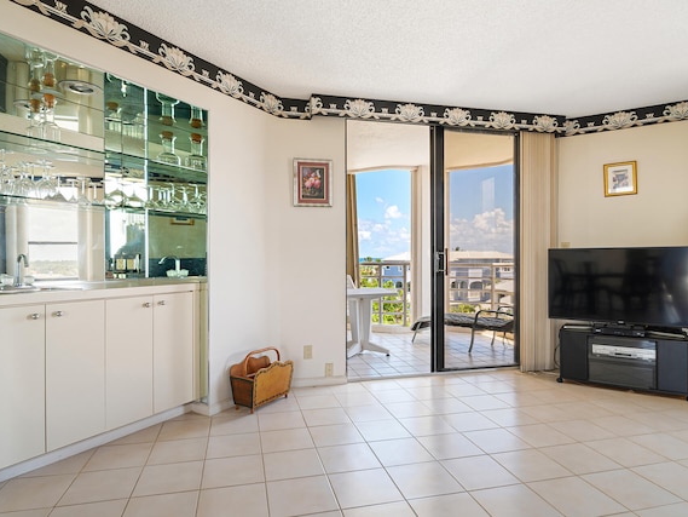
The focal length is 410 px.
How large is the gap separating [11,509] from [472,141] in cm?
428

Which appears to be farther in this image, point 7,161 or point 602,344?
point 602,344

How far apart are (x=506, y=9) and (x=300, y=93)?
172cm

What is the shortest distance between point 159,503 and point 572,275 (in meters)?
3.63

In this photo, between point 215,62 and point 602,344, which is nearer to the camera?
point 215,62

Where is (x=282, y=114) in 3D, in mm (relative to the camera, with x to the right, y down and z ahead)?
(-531, -1238, 3534)

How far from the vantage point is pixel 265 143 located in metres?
3.49

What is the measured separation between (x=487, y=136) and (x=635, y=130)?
1326 mm

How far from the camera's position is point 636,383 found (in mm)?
3443

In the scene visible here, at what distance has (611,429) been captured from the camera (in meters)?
2.71

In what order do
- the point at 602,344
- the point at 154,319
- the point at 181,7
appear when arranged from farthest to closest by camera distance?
the point at 602,344, the point at 154,319, the point at 181,7

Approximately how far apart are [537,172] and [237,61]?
300 cm

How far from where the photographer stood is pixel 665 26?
2442 mm

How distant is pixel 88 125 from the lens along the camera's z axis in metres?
2.62

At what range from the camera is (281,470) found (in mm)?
2165

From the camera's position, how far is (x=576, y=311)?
12.4ft

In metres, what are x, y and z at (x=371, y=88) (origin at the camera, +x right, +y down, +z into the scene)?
(0.23, -1.39, 3.37)

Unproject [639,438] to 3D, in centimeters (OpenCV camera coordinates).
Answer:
(183, 112, 256)

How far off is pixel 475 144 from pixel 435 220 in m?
0.93

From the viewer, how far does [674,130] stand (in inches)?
147

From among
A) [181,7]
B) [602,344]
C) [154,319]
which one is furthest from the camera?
[602,344]

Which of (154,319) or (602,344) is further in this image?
(602,344)

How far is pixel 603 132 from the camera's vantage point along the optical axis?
13.3 ft
